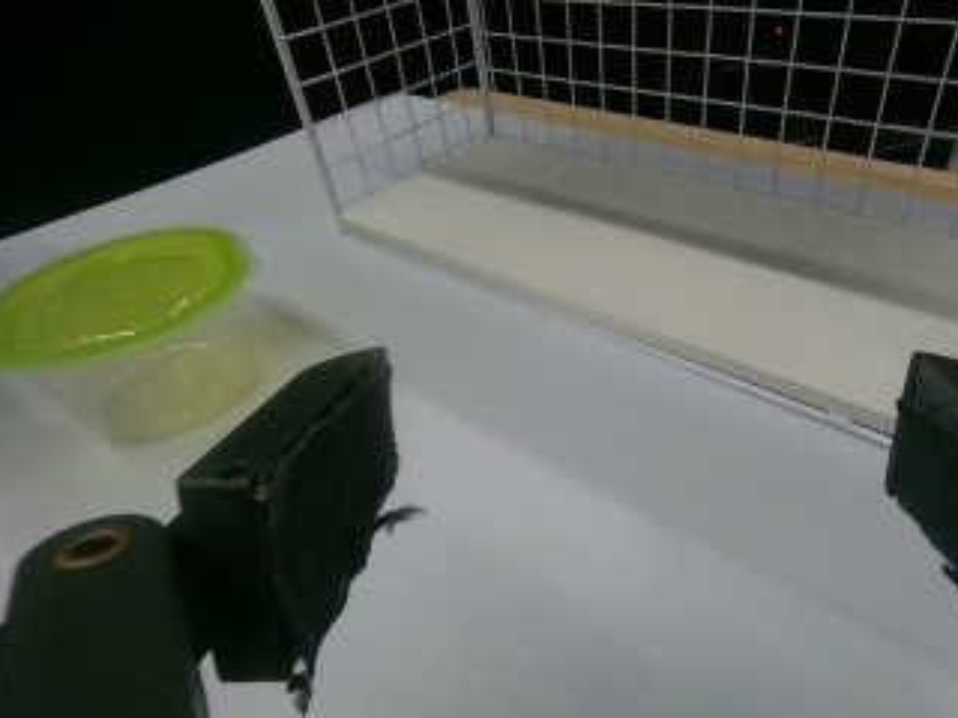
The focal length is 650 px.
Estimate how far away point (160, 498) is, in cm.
26.8
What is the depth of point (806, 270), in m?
0.339
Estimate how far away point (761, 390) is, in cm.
28.6
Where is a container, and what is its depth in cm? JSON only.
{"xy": [121, 321], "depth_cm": 26.0}
